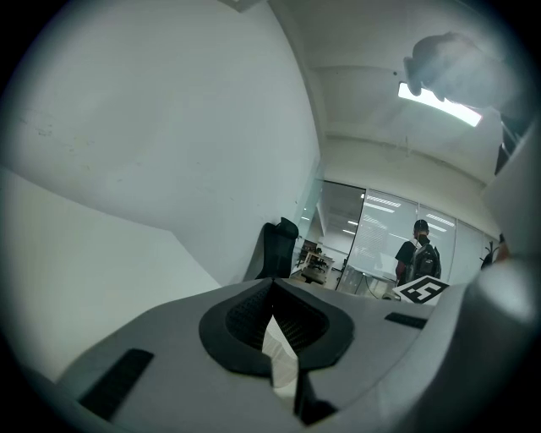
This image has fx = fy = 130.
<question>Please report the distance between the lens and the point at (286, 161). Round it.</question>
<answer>115 cm</answer>
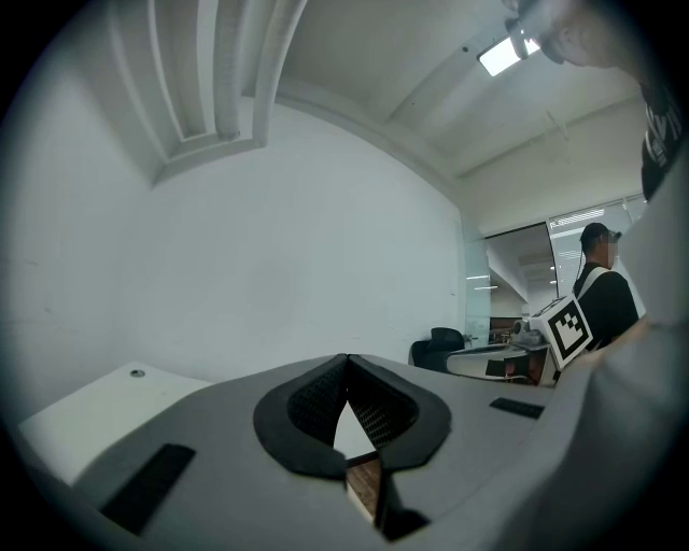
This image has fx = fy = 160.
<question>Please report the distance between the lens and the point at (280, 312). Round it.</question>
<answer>72 cm</answer>
